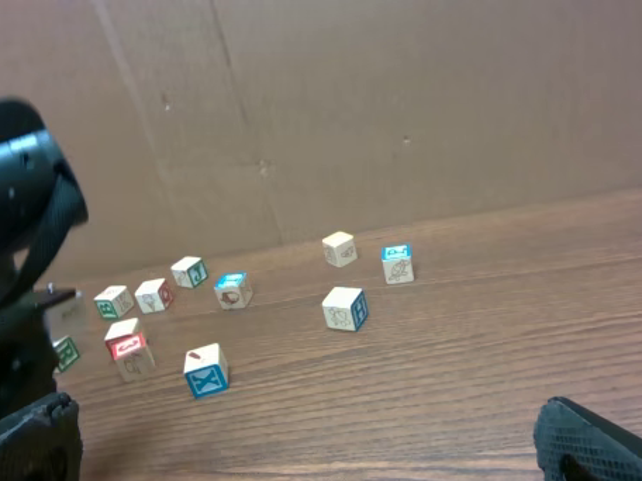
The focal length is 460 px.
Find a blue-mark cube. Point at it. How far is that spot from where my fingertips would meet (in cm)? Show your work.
Where the fingertips would meet: at (317, 419), depth ≈ 9.5 cm
Blue-mark cube: at (204, 359), depth ≈ 39.7 cm
Forward = object depth − fingertip depth = 39.7 − 9.5 = 30.2 cm
Right of the fingertips ≈ -9.9 cm
Down from the fingertips ≈ 5.9 cm
Straight-line distance = √(forward² + right² + down²) = √(30.2² + (-9.9)² + 5.9²) = 32.3 cm
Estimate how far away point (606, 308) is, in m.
0.379
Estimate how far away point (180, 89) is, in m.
0.581
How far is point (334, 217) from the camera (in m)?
0.633
